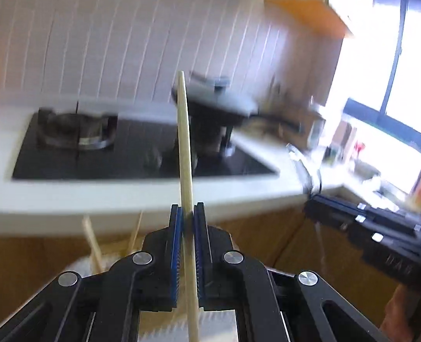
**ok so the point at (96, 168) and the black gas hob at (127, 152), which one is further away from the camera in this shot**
the black gas hob at (127, 152)

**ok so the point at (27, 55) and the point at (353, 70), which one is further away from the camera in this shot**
the point at (353, 70)

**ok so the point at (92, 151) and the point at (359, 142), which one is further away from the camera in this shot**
the point at (359, 142)

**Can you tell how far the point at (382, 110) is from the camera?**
approx. 48.2 inches

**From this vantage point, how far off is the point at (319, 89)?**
approx. 52.1 inches

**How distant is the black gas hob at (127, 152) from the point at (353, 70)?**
approx. 60.7 inches

